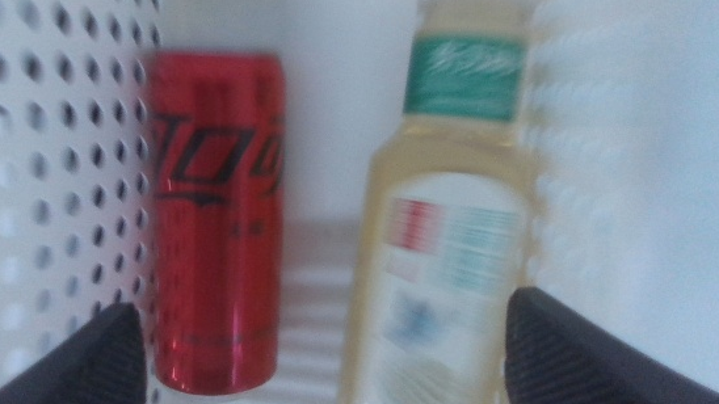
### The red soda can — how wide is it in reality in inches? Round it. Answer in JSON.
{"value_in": 2}

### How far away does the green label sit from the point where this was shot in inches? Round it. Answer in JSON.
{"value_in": 8}

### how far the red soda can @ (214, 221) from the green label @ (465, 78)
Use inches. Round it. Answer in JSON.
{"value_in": 4}

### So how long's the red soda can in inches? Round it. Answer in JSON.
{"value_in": 5}

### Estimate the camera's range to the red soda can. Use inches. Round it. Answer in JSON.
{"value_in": 9}

